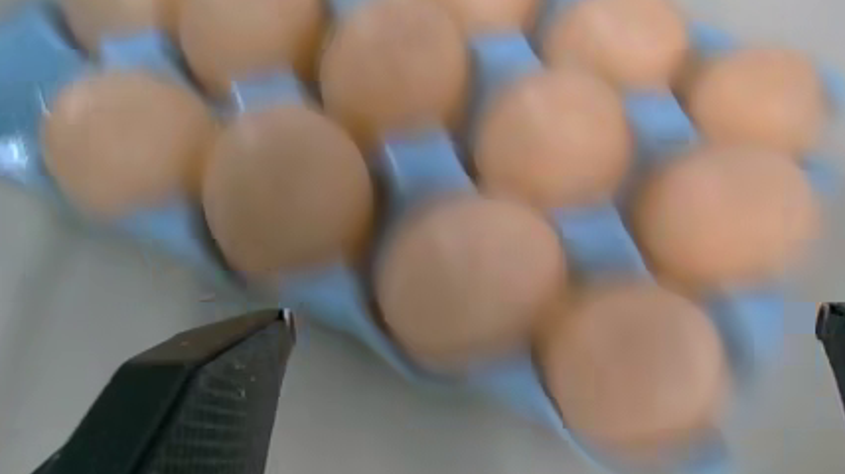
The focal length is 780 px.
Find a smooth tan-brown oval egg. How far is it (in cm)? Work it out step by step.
Pixel: (125, 133)
Edges: (46, 161), (212, 117)
Span in pixels = sqrt((212 - 46)**2 + (161 - 117)**2) = 172 px
Real span ~ 3.5 cm
Distance = focal length * real span / span in pixels = 780 * 3.5 / 172 = 15.9 cm
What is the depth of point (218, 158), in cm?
15.9
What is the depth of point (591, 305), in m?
0.147
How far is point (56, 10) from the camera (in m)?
0.205
